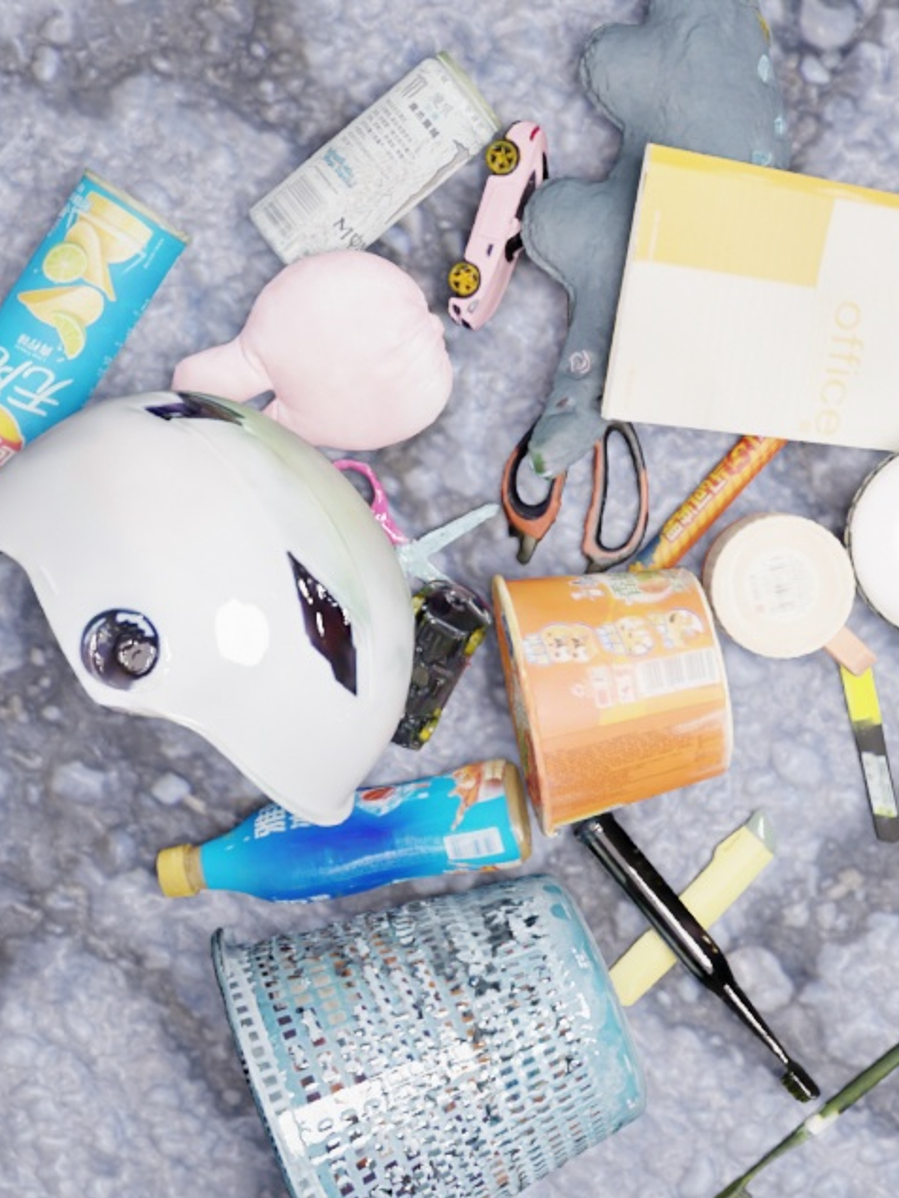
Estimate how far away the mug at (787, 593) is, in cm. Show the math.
Endpoints: (703, 584), (856, 584)
Physical size ≈ 8.7 cm
Size in pixels = 856 − 703 = 153 px
Focal length ≈ 1730 px
Distance = focal length × physical size ÷ size in pixels = 1730 × 8.7 ÷ 153 = 98.4 cm
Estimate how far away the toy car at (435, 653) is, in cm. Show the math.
Endpoints: (446, 579), (420, 749)
Physical size ≈ 10.2 cm
Size in pixels = √((446 − 420)² + (749 − 579)²) = 172 px
Distance = focal length × physical size ÷ size in pixels = 1730 × 10.2 ÷ 172 = 102.6 cm
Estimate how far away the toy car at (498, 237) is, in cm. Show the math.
Endpoints: (528, 121), (467, 328)
Physical size ≈ 12.4 cm
Size in pixels = √((528 − 467)² + (328 − 121)²) = 216 px
Distance = focal length × physical size ÷ size in pixels = 1730 × 12.4 ÷ 216 = 99.3 cm
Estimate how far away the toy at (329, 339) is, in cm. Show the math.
Endpoints: (172, 372), (453, 371)
Physical size ≈ 16.1 cm
Size in pixels = √((453 − 172)² + (372 − 371)²) = 281 px
Distance = focal length × physical size ÷ size in pixels = 1730 × 16.1 ÷ 281 = 99.1 cm
